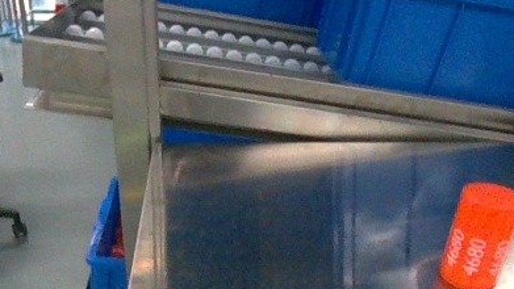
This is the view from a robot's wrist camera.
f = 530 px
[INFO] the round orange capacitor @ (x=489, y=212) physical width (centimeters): 5
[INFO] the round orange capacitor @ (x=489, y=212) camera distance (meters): 0.42
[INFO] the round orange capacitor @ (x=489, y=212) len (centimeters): 9
